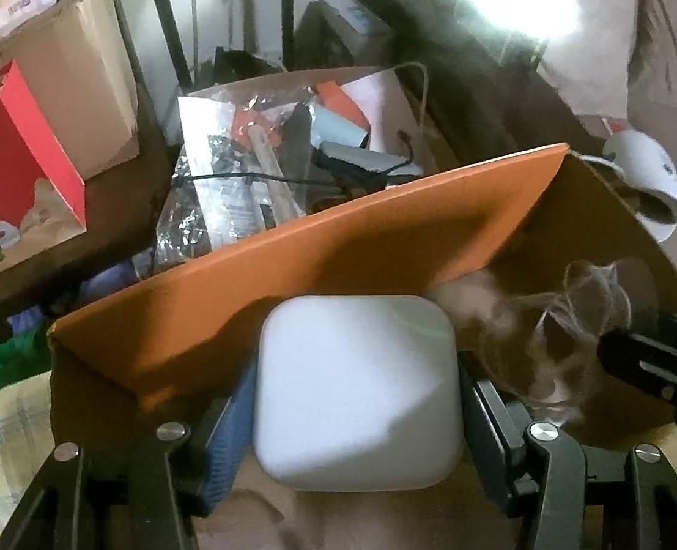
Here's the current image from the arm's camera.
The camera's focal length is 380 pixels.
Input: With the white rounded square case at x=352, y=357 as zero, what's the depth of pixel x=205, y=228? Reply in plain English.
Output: Pixel x=205, y=228 is more remote from the camera than the white rounded square case at x=352, y=357 by 0.256 m.
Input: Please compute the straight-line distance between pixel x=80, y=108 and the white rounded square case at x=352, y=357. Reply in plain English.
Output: Measured in 3D, the distance from pixel x=80, y=108 to the white rounded square case at x=352, y=357 is 0.475 m.
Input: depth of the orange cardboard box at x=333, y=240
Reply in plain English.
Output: In this image, the depth of the orange cardboard box at x=333, y=240 is roughly 0.130 m.
